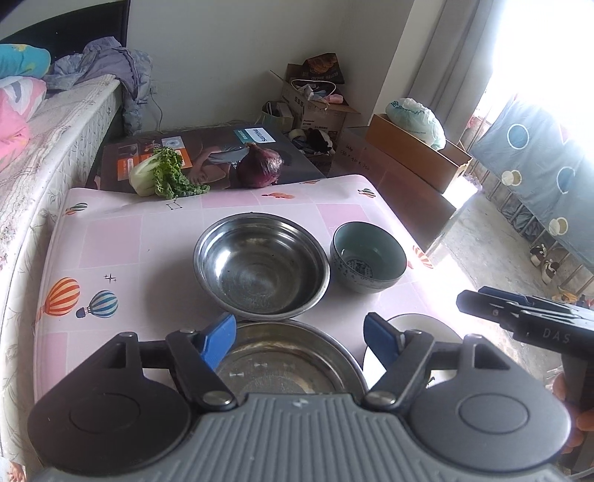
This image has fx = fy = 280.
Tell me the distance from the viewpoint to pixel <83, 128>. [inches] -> approx. 22.5 inches
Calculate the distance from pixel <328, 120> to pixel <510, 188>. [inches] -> approx. 63.6 inches
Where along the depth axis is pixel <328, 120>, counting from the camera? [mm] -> approx. 1531 millimetres
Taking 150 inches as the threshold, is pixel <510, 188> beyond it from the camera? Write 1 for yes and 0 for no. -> 0
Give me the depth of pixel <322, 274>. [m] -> approx. 0.345 metres
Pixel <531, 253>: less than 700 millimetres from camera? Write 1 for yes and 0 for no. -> 0
